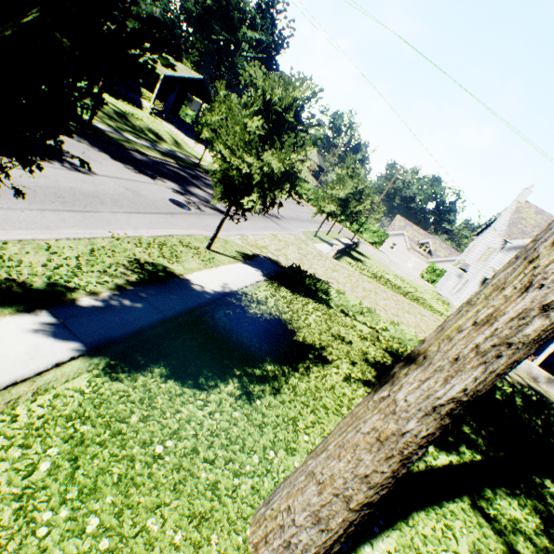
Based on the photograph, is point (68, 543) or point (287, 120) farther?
point (287, 120)

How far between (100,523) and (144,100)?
1690 inches

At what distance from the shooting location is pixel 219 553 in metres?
3.22

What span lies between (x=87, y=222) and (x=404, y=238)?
62826mm

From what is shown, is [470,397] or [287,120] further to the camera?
[287,120]

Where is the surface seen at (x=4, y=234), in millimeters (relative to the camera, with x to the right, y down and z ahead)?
(-5519, -869, 6143)

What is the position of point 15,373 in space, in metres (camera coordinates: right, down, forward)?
(-3.36, 1.24, 3.92)

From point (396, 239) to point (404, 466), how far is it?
65237mm

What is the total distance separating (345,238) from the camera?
4033 centimetres

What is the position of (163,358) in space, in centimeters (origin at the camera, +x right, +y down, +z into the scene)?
(-206, 147, 548)

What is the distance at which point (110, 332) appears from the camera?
530cm

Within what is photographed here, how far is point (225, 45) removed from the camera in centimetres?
7273

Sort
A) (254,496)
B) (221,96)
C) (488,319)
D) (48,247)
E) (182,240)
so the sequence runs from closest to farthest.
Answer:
(488,319) < (254,496) < (48,247) < (182,240) < (221,96)

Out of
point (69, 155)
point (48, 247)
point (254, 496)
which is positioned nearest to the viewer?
point (254, 496)

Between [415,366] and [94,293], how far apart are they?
582 centimetres

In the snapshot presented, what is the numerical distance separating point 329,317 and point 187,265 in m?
5.15

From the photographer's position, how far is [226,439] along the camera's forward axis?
450 cm

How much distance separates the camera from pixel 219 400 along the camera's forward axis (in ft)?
16.7

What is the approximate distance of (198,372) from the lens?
544 centimetres

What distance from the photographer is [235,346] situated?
676cm

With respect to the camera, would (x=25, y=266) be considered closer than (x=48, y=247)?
Yes

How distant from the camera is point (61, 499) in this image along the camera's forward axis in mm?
3057

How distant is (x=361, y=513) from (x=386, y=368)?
6560mm
